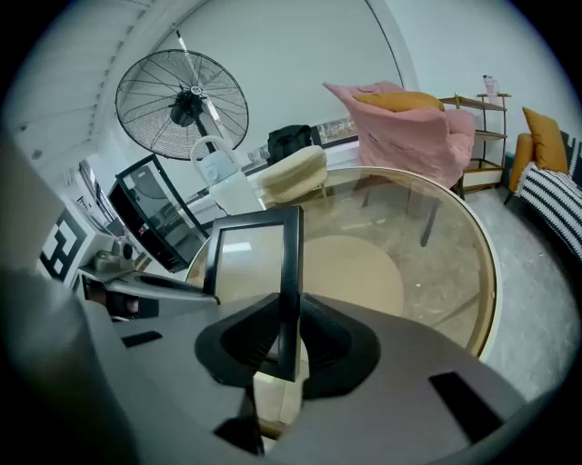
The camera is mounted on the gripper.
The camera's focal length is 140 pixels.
- If I'm looking through this camera, how far away is pixel 185,133? Measure in centimetres. Round it. Spell it out.
- Sixty-one centimetres.
- Pixel 255,129 vs pixel 364,144, which is nearer the lens?
- Pixel 364,144.
- Less than 67 centimetres between the lens and pixel 172,216?
- No.
- Pixel 276,171 is how far from the camera? Measure in centimetres. Round it. Spell it out.
- Thirty-one centimetres.
- Is it the case that pixel 272,137 lies farther from the camera than pixel 205,280?
- Yes.
- Taking depth into account, what's the distance between pixel 364,144 and pixel 172,216? Measure in centimetres. Round it. Spell it out.
- One hundred sixty centimetres.
